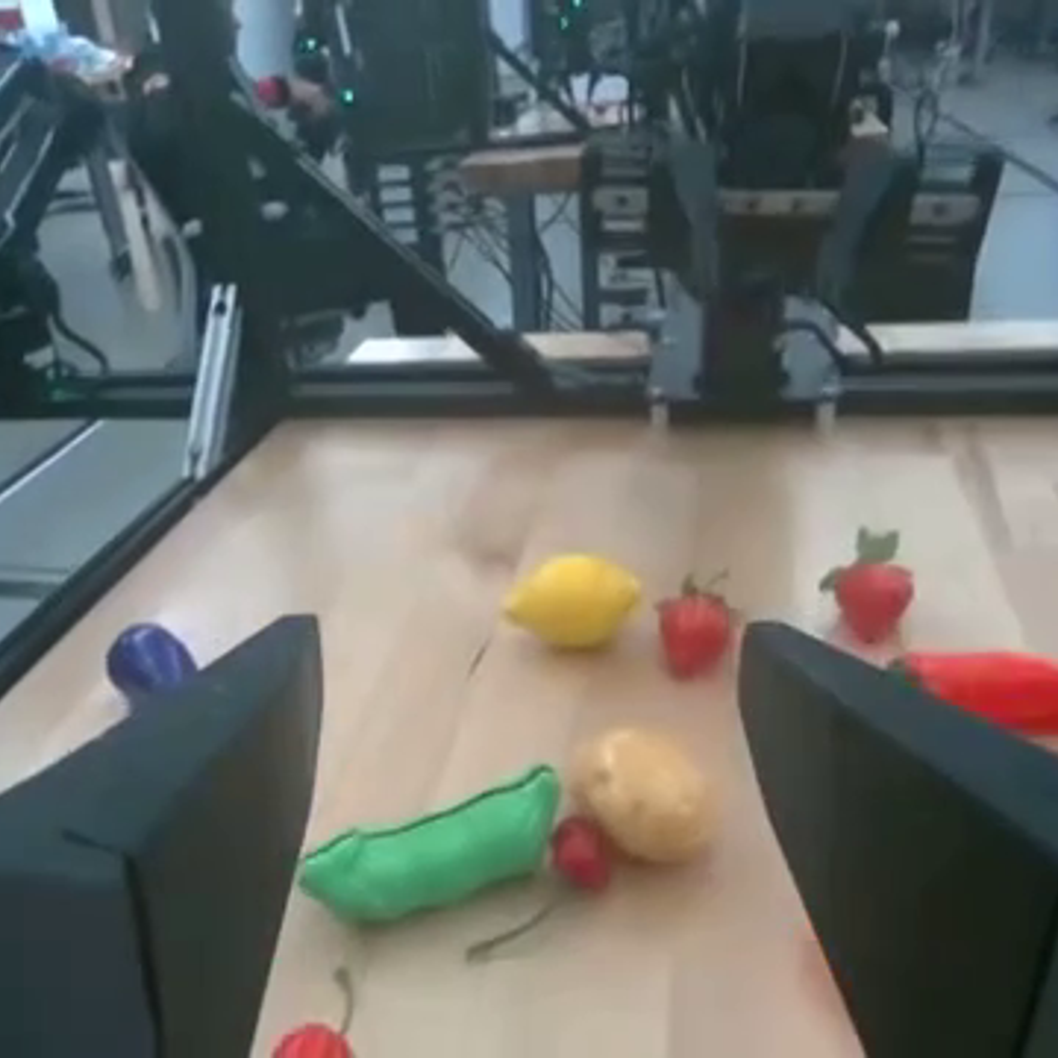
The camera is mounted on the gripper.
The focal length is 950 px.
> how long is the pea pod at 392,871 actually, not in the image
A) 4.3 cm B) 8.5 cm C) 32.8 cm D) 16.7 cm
B
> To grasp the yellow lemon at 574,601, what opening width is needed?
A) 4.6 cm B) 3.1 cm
A
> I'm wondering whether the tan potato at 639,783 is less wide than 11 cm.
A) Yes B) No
A
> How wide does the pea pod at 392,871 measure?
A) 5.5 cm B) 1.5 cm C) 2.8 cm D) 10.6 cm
C
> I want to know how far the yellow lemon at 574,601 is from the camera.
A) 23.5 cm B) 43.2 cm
B
